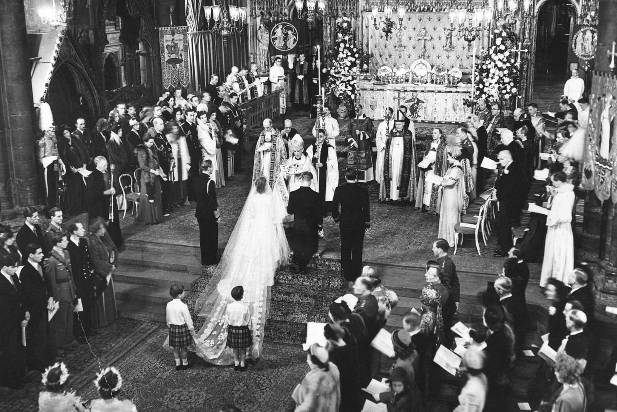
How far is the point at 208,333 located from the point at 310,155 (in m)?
3.65

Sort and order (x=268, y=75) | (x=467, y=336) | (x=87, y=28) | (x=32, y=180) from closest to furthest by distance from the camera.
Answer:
(x=467, y=336) < (x=32, y=180) < (x=87, y=28) < (x=268, y=75)

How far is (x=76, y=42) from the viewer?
15.0 m

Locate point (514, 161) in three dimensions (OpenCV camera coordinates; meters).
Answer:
(3.00, -0.64, 10.38)

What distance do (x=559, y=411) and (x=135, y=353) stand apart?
213 inches

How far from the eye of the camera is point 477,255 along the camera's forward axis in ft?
35.6

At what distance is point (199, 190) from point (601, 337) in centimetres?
567

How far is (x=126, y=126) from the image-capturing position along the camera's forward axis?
13.1m

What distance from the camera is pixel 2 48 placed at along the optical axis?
38.4 feet

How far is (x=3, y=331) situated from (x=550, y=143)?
10277 millimetres

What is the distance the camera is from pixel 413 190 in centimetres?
1332

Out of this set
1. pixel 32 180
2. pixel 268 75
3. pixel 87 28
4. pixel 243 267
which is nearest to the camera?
pixel 243 267

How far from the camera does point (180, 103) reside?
578 inches

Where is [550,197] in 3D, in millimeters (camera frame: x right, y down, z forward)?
(3123, -115, 9211)

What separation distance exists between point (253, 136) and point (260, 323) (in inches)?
398

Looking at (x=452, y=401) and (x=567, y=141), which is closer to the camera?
(x=452, y=401)

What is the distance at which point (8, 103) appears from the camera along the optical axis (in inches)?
468

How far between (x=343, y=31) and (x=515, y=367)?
1329cm

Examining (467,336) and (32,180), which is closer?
(467,336)

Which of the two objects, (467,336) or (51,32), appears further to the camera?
(51,32)

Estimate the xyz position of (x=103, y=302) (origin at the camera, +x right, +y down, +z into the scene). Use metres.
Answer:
(-2.78, 1.30, 9.64)

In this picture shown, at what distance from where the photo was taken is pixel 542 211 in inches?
360

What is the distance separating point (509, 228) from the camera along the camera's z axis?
10.6m
